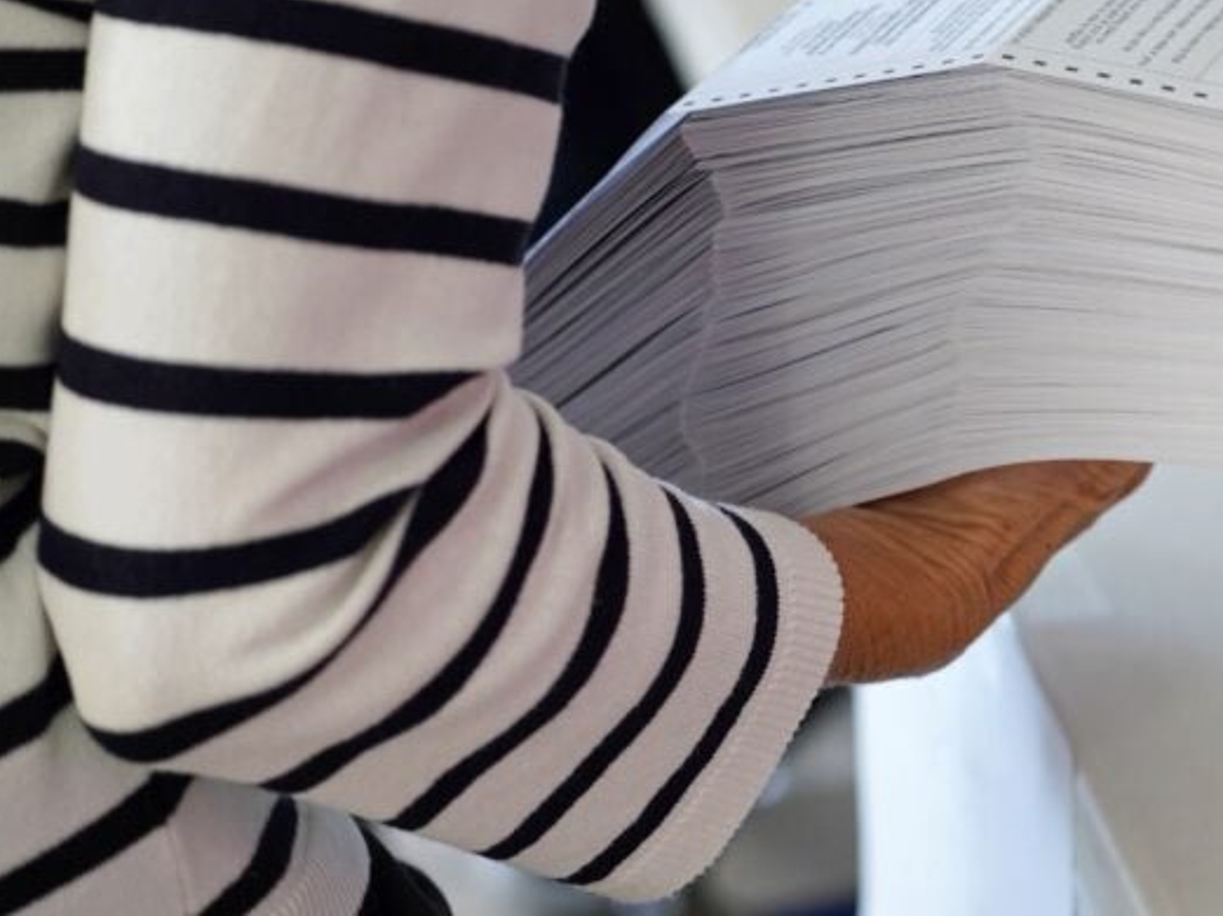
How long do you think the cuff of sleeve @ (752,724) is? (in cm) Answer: 11.0 centimeters
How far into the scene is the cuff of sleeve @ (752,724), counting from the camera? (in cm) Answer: 95.7 centimeters
